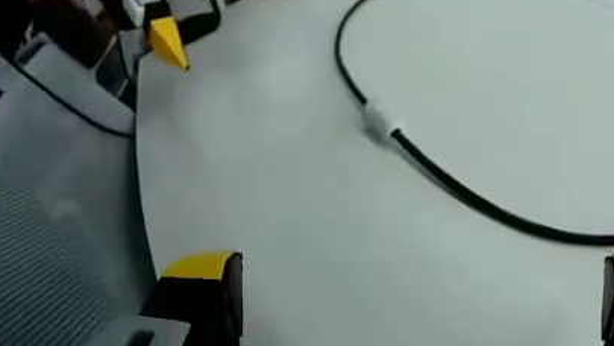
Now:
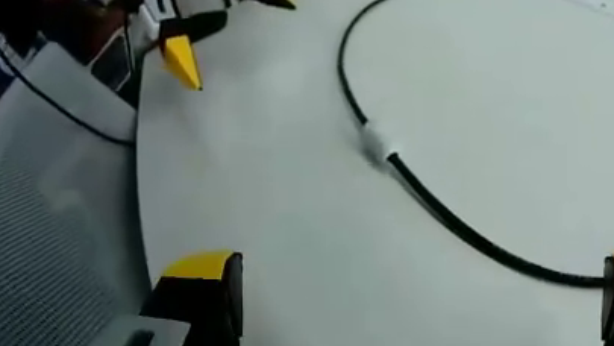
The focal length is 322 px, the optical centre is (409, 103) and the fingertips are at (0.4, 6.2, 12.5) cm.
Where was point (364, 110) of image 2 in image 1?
[364, 91]
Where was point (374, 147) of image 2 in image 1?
[377, 125]
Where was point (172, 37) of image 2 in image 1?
[156, 18]
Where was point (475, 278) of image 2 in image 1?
[480, 259]
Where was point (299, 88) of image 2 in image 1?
[296, 80]
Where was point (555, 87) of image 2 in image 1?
[548, 66]
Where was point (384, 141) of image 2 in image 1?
[386, 118]
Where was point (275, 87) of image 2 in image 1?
[271, 81]
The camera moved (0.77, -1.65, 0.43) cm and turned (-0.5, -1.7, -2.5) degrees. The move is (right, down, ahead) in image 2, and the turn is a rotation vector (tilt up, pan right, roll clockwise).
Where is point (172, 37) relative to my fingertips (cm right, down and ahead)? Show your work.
In image 1: (156, 18)
Lens distortion: too large to triangulate
Depth by eye: about 20.7 cm
Right of the camera: about -19.4 cm
Down from the camera: about -5.4 cm
From the fingertips = (right, down, depth) - fingertips = (-19.4, -5.4, 20.7) - (0.4, 6.2, 12.5) = (-19.8, -11.6, 8.2) cm
Between the fingers? no
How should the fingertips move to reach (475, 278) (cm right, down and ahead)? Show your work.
In image 1: (480, 259)
Lens distortion: too large to triangulate
Depth by eye: about 15.6 cm
Right of the camera: about 3.6 cm
Down from the camera: about 9.6 cm
From the fingertips = (right, down, depth) - fingertips = (3.6, 9.6, 15.6) - (0.4, 6.2, 12.5) = (3.2, 3.4, 3.1) cm
Between the fingers? no
